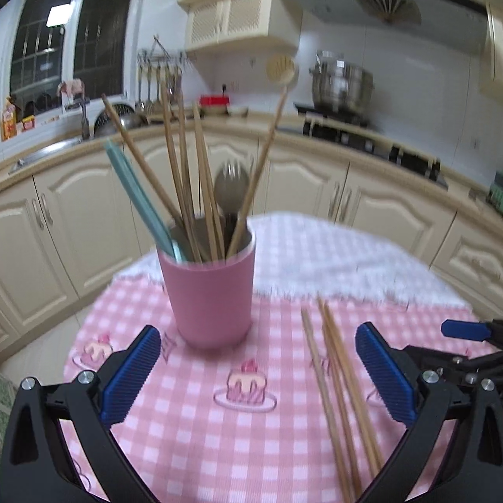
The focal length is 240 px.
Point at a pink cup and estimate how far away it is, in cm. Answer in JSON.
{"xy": [211, 296], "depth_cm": 17.7}
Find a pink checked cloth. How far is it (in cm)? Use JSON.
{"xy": [193, 446], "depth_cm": 14.5}
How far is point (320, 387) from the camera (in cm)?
19.9
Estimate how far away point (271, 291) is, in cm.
29.3
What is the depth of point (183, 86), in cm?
137.8
